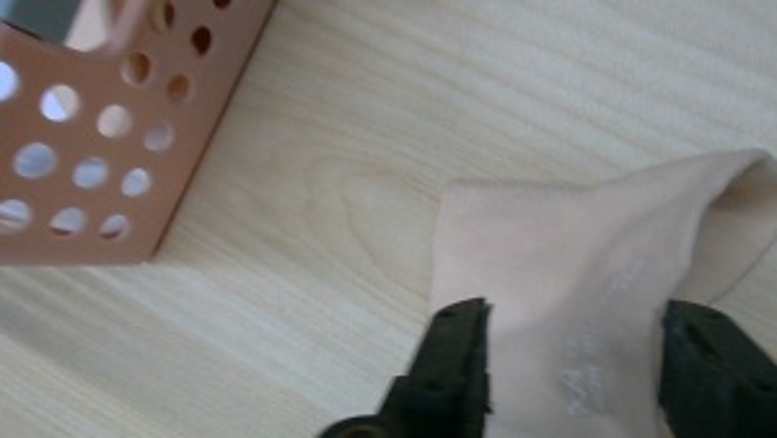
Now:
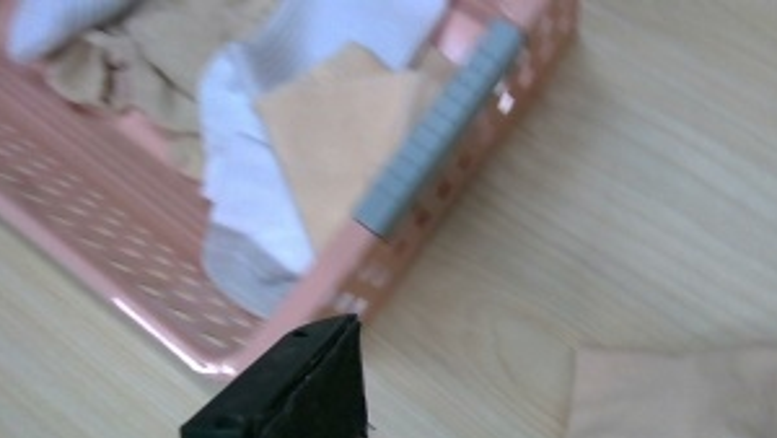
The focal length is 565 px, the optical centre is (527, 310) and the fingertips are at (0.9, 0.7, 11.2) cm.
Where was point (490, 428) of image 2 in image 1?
[354, 326]
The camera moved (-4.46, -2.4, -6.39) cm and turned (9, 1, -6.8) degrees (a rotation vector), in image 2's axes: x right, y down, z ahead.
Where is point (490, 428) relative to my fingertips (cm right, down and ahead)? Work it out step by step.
Same point in image 1: (354, 326)
Lens distortion: small
Corrected for the turn = (354, 326) rotated by (-9, -1, 6.8) degrees = (335, 394)
Disparity in x = 335 − 490 = -155 px
Pixels from centre = 335 − 527 = -192 px
Depth = (focal length × move right − pixels from centre × move ahead) ÷ disparity = (565 × (-4.46) − (-192) × (-6.39)) ÷ (-155) = (-2519.9 − 1226.88) ÷ (-155) = -3746.78 ÷ (-155) = 24.2 cm
Right of the camera = (x − centre x) × depth ÷ focal length = (490 − 527) × 24.2 ÷ 565 = -1.6 cm
Down from the camera = (y − centre y) × depth ÷ focal length = (428 − 310) × 24.2 ÷ 565 = 5.1 cm
Offset = (right, down, depth) − fingertips = (-1.6, 5.1, 24.2) − (0.9, 0.7, 11.2) = (-2.5, 4.4, 13.0) cm
Between the fingers? no
